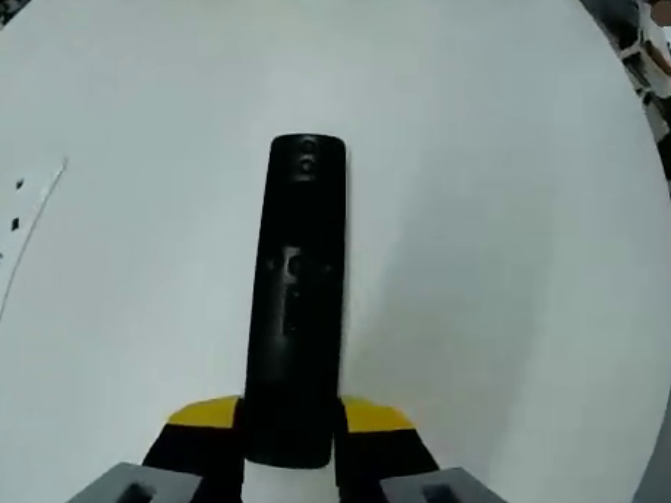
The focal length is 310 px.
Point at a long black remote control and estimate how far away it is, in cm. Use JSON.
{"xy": [299, 292], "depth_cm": 12.0}
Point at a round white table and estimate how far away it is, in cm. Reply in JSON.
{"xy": [497, 189], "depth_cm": 15.8}
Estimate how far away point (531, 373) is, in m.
0.127
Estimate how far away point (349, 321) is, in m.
0.141
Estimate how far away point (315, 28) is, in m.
0.200
